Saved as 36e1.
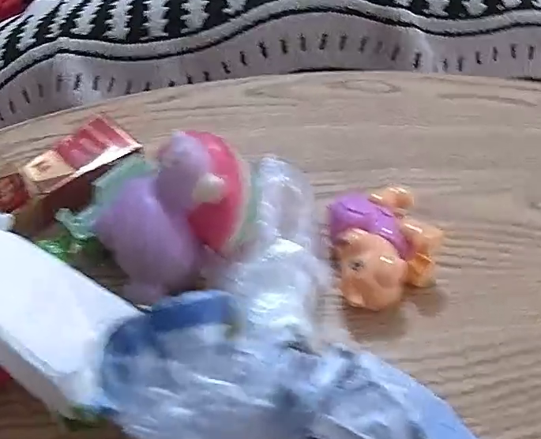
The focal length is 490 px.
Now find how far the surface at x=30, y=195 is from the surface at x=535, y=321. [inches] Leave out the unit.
10.2
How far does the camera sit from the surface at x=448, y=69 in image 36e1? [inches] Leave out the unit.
29.3
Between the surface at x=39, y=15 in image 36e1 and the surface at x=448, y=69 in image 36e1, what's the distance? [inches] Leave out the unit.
28.2
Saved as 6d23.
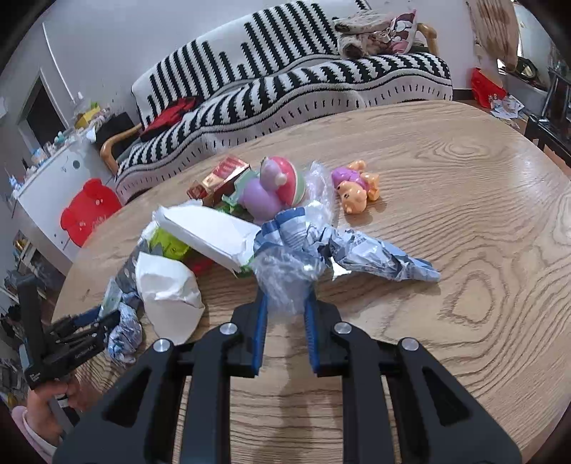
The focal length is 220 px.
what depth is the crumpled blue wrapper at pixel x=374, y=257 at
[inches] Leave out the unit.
5.1
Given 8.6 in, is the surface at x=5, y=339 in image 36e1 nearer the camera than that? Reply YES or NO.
YES.
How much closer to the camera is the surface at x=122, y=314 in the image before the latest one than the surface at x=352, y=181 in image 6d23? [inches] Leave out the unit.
1.9
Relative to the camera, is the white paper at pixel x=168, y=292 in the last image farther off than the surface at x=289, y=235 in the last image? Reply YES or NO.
YES.
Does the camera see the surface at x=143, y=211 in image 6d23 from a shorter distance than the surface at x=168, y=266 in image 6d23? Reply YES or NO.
NO.
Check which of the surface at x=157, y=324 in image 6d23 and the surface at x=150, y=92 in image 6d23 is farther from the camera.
surface at x=150, y=92 in image 6d23
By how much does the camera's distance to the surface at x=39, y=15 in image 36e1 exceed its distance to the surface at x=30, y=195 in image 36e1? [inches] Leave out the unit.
20.1
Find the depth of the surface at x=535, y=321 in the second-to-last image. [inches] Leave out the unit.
6.8
